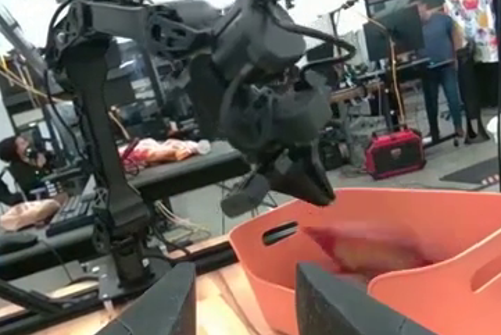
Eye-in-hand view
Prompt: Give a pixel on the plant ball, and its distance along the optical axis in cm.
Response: I don't see the plant ball anywhere in the frame.

